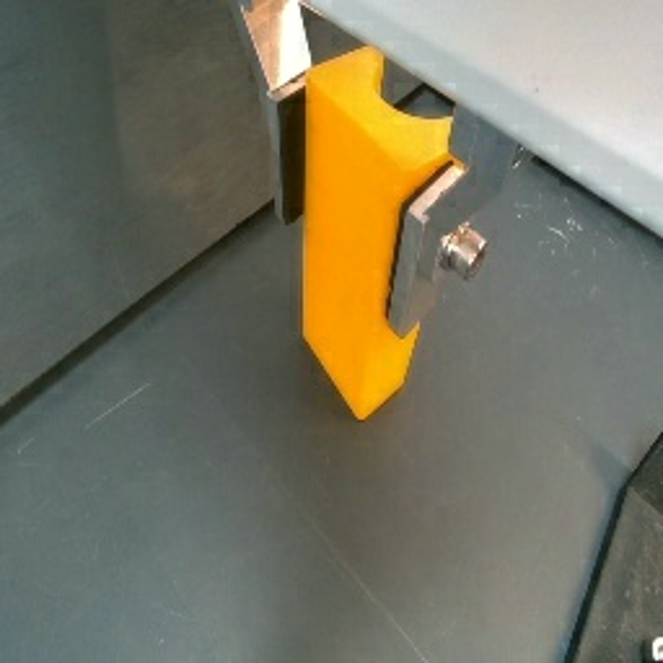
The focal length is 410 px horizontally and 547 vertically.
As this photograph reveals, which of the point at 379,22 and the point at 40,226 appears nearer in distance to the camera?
the point at 379,22

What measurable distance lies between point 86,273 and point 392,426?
14.9cm

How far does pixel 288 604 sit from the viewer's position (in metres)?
0.149

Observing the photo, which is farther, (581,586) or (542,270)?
(542,270)

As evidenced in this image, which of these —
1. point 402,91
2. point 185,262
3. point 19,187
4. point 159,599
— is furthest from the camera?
point 402,91

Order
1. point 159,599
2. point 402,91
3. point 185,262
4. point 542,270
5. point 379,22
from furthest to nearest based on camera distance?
point 402,91 → point 542,270 → point 185,262 → point 159,599 → point 379,22

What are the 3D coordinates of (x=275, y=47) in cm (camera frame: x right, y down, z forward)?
(-1.5, -6.6, 12.3)

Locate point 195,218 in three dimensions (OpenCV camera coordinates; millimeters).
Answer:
(-67, -45, 211)

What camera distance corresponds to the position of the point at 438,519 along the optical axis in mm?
167

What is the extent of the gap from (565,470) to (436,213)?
131 millimetres

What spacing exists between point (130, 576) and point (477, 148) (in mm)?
156

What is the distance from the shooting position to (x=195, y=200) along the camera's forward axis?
211 millimetres

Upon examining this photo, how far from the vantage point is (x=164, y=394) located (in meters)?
0.184

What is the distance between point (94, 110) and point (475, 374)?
202 mm

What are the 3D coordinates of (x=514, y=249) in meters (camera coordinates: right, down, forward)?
(0.116, -0.039, 0.246)

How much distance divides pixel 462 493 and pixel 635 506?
0.235 feet

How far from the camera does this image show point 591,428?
192 mm

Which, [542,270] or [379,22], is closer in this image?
[379,22]

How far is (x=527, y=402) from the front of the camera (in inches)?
7.73

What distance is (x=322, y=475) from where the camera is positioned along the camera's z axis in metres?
0.172

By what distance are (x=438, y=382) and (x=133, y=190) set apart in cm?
16.3

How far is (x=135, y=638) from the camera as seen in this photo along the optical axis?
14.0cm

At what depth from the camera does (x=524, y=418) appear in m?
0.192
